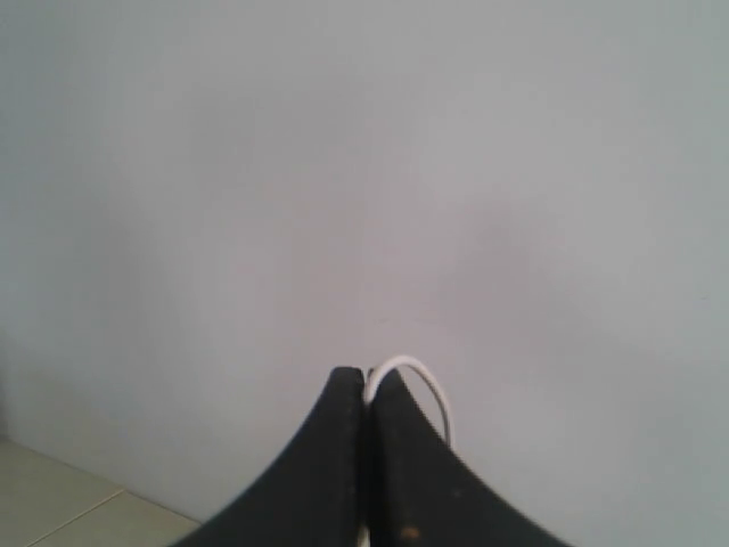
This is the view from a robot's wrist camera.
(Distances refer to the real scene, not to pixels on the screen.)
Tell me the distance between pixel 539,286 and pixel 473,157.
5 inches
I want to know how far pixel 334,215 is from the camera.
24 inches
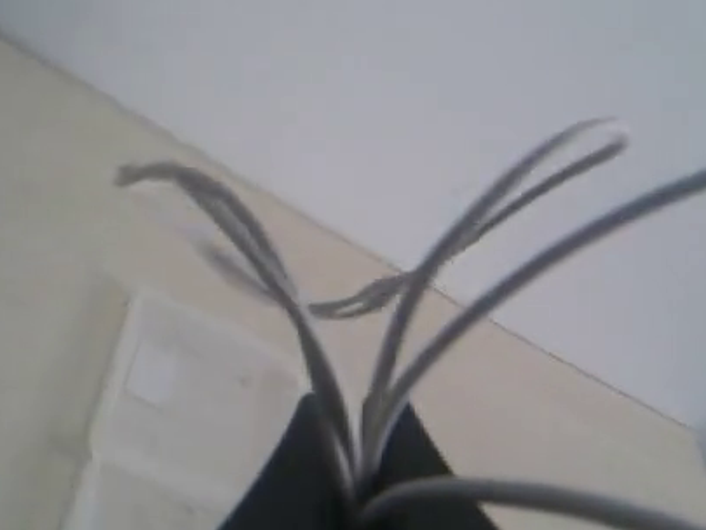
Tell me the distance between pixel 271,95 and pixel 361,466.
16 inches
I want to know how far pixel 661,185 is from the camera.
20 inches
